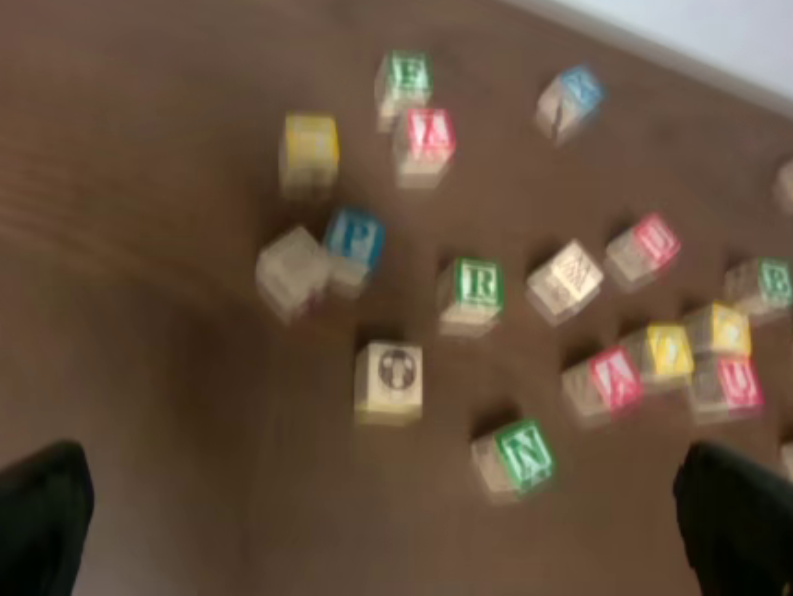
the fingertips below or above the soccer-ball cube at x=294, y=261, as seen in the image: below
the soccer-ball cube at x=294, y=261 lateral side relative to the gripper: left
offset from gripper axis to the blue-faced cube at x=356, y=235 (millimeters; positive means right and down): [-13, 62]
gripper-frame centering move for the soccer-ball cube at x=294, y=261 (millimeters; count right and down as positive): [-45, 67]
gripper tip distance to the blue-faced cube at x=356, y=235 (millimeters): 248
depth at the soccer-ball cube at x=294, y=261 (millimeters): 321
